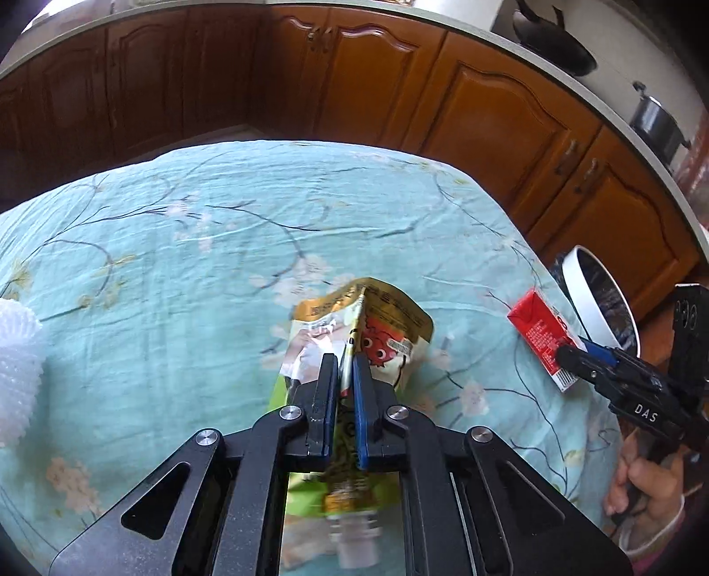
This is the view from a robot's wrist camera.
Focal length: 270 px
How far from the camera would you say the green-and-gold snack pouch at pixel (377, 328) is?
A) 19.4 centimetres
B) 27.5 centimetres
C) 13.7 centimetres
C
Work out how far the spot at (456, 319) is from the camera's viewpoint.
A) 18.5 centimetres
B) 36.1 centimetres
A
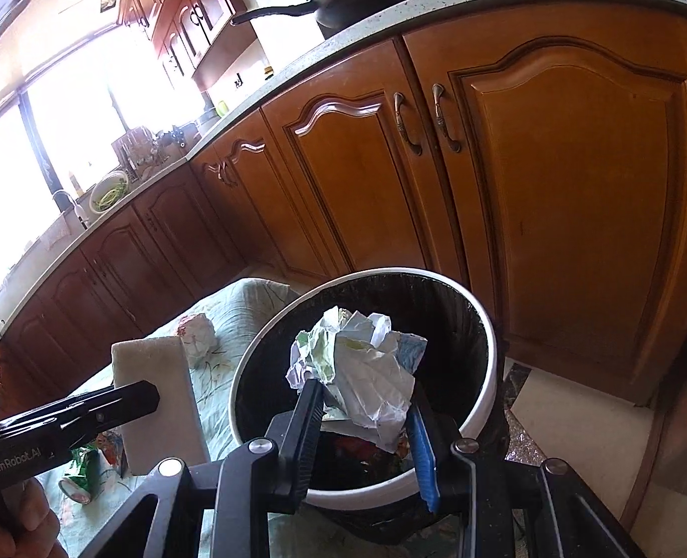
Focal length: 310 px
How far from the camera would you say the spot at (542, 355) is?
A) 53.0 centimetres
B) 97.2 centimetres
A
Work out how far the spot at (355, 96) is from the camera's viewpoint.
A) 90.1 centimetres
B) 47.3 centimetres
B
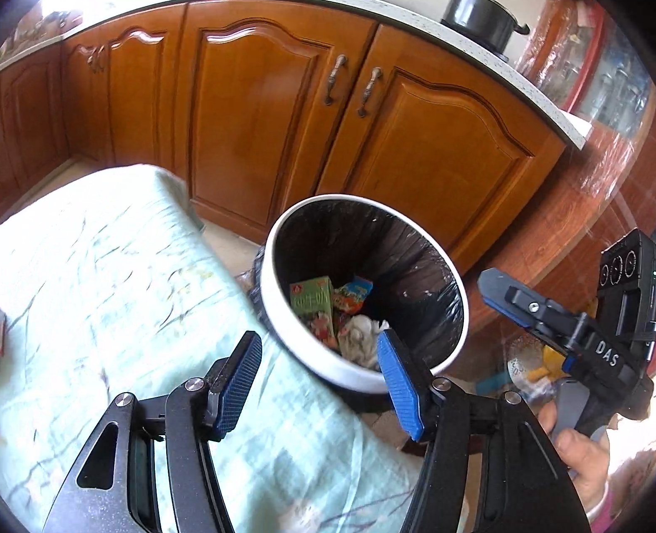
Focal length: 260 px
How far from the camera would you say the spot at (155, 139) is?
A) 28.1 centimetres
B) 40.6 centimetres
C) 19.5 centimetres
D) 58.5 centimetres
D
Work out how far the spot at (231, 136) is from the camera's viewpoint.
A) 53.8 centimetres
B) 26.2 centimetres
A
